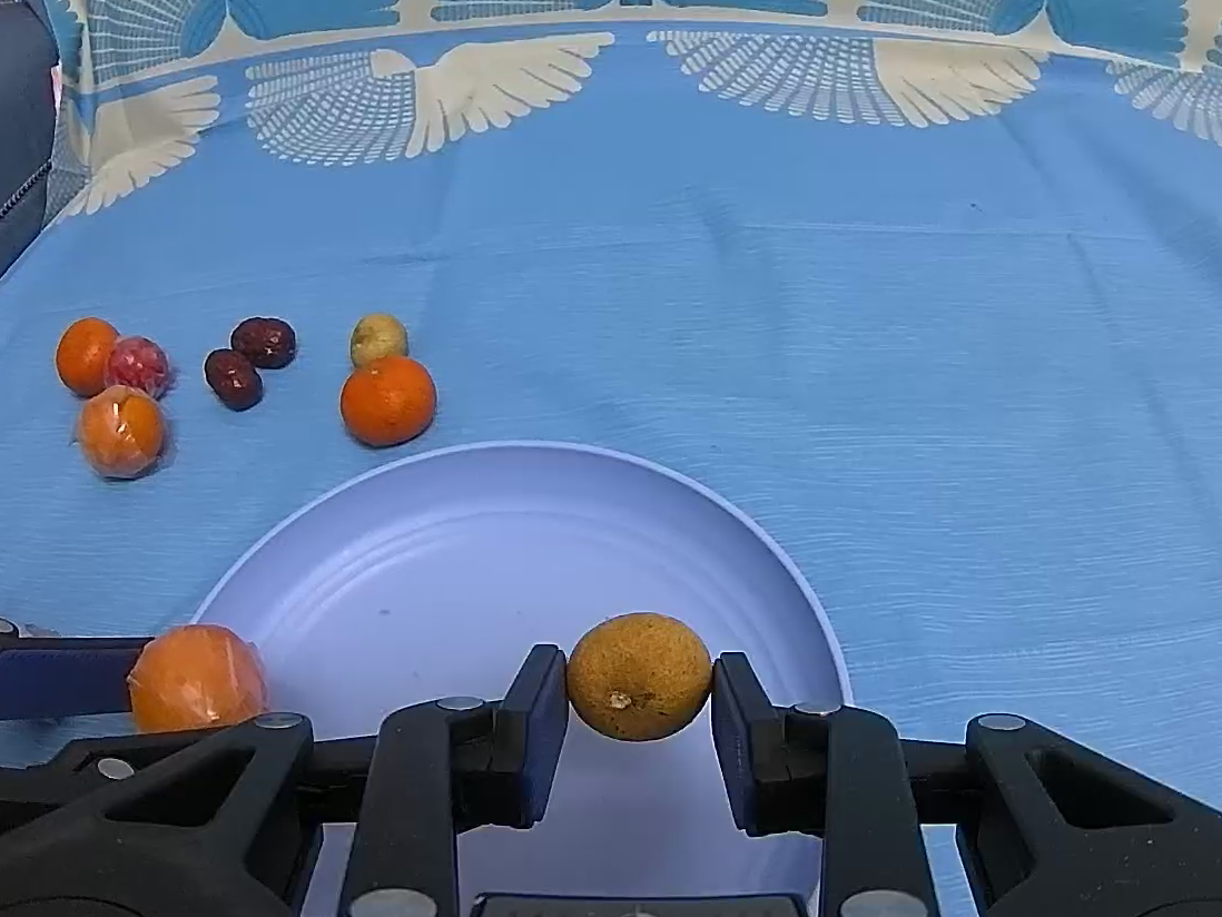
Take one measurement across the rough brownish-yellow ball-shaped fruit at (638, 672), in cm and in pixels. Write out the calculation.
Actual size: about 2.2 cm
Endpoints: (638, 613), (638, 740)
Size in the image = 740 - 613 = 127 px
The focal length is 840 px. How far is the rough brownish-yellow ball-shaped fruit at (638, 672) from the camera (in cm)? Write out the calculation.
Distance from the camera = focal length * actual size / size in the image = 840 * 2.2 / 127 = 14.6 cm
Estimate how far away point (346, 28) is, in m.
0.516
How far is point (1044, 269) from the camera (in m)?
0.344
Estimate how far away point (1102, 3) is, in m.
0.480
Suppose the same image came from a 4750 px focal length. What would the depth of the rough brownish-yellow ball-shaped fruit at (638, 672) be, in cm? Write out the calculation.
Distance from the camera = focal length * actual size / size in the image = 4750 * 2.2 / 127 = 82.3 cm
